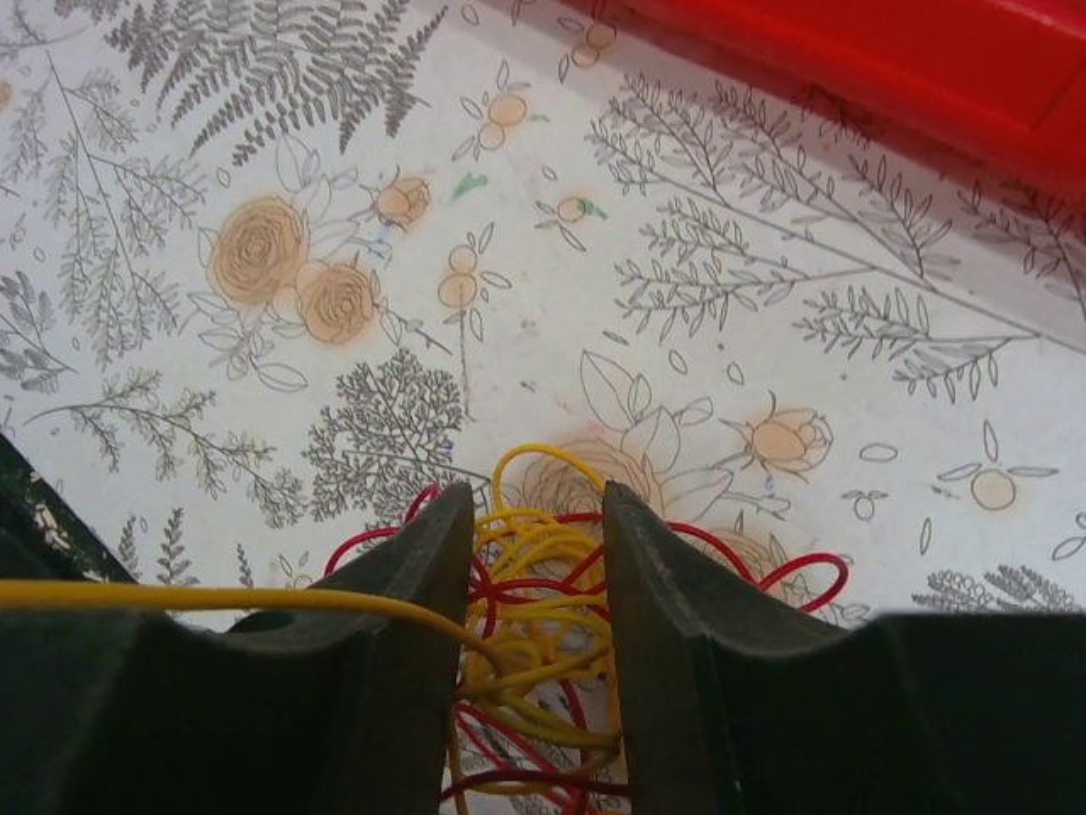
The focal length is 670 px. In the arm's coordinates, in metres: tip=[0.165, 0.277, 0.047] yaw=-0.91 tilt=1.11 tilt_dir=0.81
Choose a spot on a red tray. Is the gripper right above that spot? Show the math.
Red tray: at (981, 75)
Spot straight below the gripper: (577, 511)
Gap right in the image ≈ 0.096 m
Gap up in the image ≈ 0.083 m
Image right, in the arm's axes = (cos(yaw), sin(yaw)) = (cos(-0.91), sin(-0.91)) = (0.614, -0.790)
Image up, in the arm's axes = (-sin(yaw), cos(yaw)) = (0.790, 0.614)
Move = gap right × image right + gap up × image up = 0.096 × (0.614, -0.790) + 0.083 × (0.790, 0.614) = (0.125, -0.025) m
New position = tip + move = (0.165, 0.277) + (0.125, -0.025) = (0.290, 0.252) m
Length of the move = √(0.125² + (-0.025)²) = 0.127 m
Lined up (within 0.02 m)? 0.127 ≥ 0.02, so no
